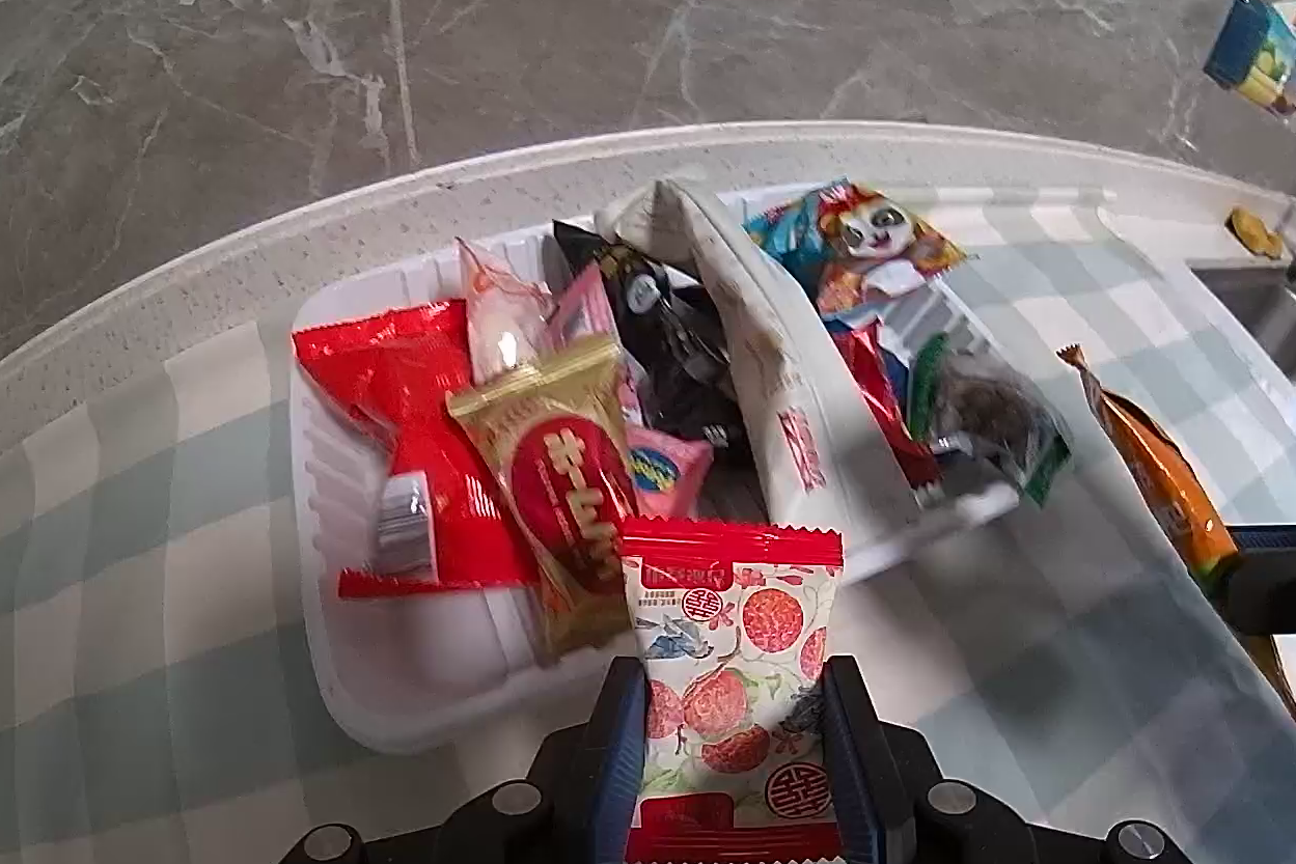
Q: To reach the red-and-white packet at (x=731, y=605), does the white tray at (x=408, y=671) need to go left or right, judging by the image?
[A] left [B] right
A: B
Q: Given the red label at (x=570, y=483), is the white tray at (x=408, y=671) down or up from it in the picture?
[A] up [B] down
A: B
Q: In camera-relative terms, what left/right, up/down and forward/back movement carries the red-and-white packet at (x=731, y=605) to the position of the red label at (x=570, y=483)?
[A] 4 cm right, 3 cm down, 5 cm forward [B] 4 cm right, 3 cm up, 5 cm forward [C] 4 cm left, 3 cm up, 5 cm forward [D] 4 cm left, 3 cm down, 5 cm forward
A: C
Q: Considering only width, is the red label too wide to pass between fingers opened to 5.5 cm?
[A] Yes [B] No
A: B
